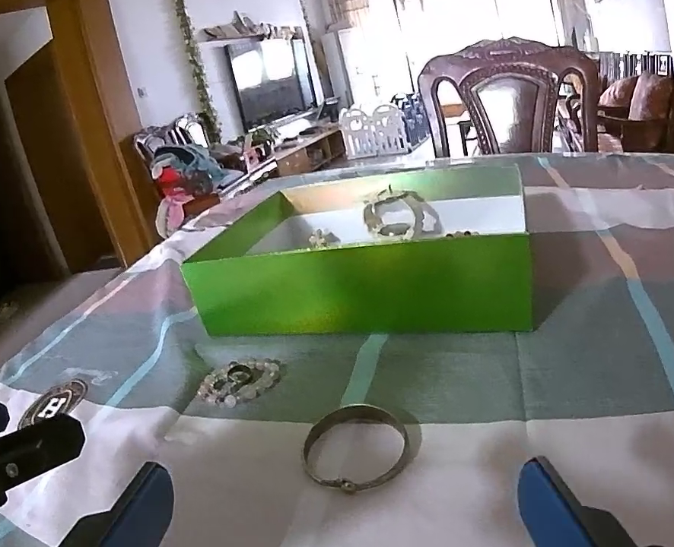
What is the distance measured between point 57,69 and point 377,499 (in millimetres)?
3749

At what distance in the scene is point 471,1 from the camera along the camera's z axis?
5060 mm

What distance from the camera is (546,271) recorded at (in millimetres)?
380

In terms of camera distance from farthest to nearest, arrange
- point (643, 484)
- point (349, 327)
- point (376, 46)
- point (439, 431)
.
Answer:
point (376, 46), point (349, 327), point (439, 431), point (643, 484)

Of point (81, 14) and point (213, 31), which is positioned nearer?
point (81, 14)

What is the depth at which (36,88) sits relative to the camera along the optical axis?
10.319ft

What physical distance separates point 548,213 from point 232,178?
311.7 centimetres

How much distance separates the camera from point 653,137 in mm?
2126

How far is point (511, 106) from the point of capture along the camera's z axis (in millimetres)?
1038

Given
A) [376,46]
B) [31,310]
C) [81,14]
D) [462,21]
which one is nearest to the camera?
[81,14]

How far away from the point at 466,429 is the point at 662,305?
0.198 m

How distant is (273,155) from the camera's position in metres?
4.174

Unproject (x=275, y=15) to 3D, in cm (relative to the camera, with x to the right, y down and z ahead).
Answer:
(-72.3, -303.6, 484.7)

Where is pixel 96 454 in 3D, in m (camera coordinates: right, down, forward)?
(-0.175, 0.125, 0.287)

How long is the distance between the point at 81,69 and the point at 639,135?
3632mm

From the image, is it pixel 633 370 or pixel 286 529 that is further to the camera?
pixel 633 370

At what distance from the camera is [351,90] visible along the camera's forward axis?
5.943 meters

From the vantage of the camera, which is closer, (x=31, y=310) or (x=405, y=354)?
(x=405, y=354)

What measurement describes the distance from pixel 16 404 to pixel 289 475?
333 millimetres

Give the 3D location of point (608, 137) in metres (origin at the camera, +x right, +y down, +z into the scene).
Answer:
(1.607, -0.869, 2.397)

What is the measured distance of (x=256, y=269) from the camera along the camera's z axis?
0.354 metres

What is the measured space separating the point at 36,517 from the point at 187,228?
59.8cm

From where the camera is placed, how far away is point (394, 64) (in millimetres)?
5694
